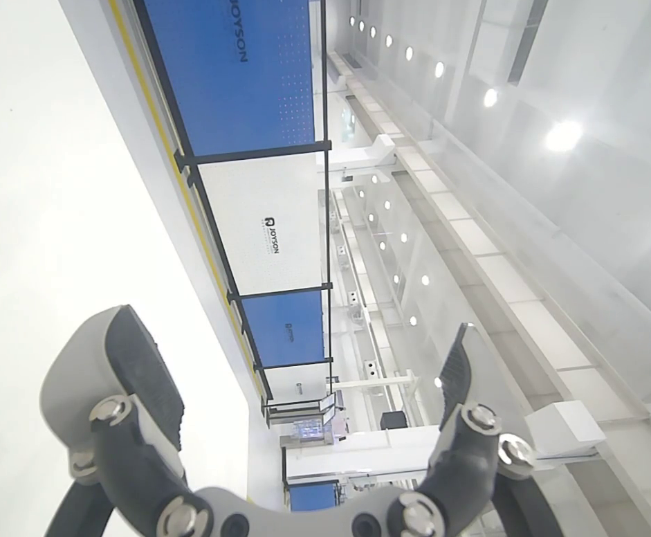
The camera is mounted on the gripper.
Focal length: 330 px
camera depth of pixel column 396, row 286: 6.66 metres
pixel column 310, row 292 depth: 2.93 metres
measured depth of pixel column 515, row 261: 4.18 metres
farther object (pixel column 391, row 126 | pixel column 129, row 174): pixel column 391, row 126
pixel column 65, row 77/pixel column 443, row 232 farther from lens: pixel column 443, row 232
